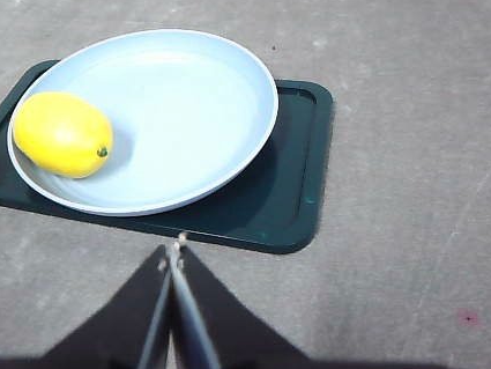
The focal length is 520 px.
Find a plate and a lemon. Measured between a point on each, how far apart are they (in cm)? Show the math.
Plate: pixel (187, 98), depth: about 41.6 cm
Lemon: pixel (61, 131), depth: about 33.9 cm
Offset in the image plane: about 9.0 cm
Depth offset = 41.6 - 33.9 = 7.7 cm
Total distance = sqrt(offset in the image plane^2 + depth offset^2) = sqrt(9.0^2 + 7.7^2) = 11.8 cm
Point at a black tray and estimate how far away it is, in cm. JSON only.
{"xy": [263, 211], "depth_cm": 33.8}
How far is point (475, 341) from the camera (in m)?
0.272
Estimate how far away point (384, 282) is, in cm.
30.1
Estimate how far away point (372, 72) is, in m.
0.433
